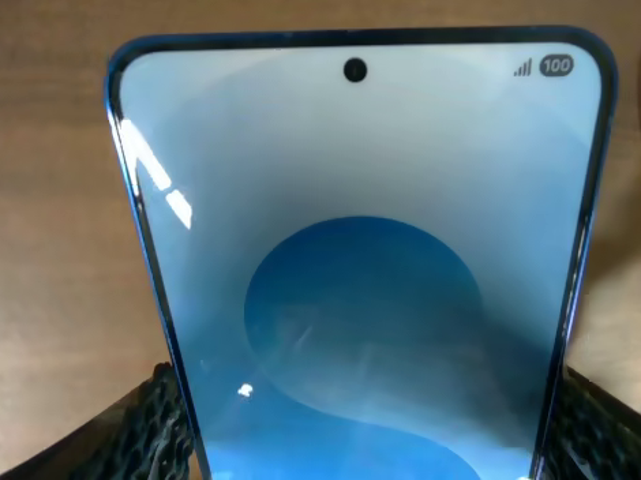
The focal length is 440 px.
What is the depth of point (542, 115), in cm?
6.5
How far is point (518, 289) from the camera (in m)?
0.077
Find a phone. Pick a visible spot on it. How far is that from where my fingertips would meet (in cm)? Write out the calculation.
Where the fingertips would meet: pixel (367, 392), depth ≈ 9.5 cm
Phone: pixel (363, 164), depth ≈ 7.0 cm
Ahead = object depth − fingertip depth = 7.0 − 9.5 = -2.5 cm
Right of the fingertips ≈ 0.0 cm
Down from the fingertips ≈ -4.5 cm
Total distance = √(ahead² + right² + down²) = √((-2.5)² + 0.0² + (-4.5)²) = 5.1 cm
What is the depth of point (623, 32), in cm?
37.0
